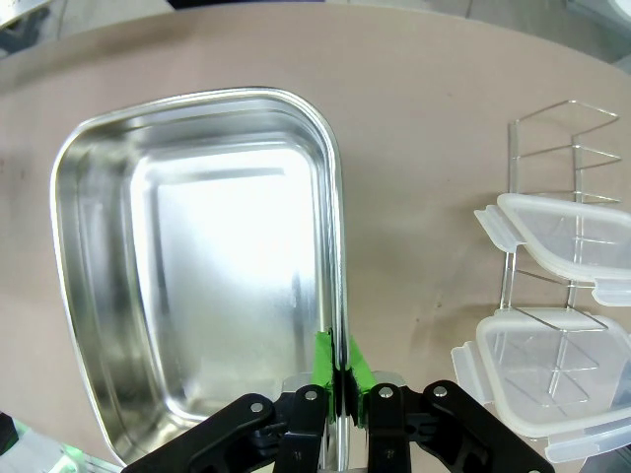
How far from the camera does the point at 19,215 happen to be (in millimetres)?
360

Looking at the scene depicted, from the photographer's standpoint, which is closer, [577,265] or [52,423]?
[577,265]

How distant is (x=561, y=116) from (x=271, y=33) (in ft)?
1.053

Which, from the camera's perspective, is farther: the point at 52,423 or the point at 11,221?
the point at 52,423

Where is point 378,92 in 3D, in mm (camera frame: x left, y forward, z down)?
(-60, 318, -147)

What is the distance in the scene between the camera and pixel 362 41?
315 millimetres

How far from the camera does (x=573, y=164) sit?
0.307m

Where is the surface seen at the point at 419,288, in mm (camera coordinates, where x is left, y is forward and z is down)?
(-100, 333, 42)

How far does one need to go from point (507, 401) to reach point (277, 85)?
0.337m

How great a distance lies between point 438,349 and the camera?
0.338 metres

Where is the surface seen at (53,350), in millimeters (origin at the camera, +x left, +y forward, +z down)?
(353, 374, 142)

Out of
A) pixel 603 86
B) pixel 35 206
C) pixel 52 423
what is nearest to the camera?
pixel 603 86

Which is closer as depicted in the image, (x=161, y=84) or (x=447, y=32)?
(x=447, y=32)

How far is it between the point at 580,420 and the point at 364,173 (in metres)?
0.281

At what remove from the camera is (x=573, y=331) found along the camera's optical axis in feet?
1.060

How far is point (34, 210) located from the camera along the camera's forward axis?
0.357 m

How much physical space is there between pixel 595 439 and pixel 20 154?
0.679 metres

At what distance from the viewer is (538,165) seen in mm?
311

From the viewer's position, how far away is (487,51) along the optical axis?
1.000 ft

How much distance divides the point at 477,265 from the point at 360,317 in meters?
0.127

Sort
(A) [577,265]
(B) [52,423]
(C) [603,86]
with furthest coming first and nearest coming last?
(B) [52,423] > (C) [603,86] > (A) [577,265]

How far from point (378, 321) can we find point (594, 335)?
0.272 meters

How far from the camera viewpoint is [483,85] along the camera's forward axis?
0.309m
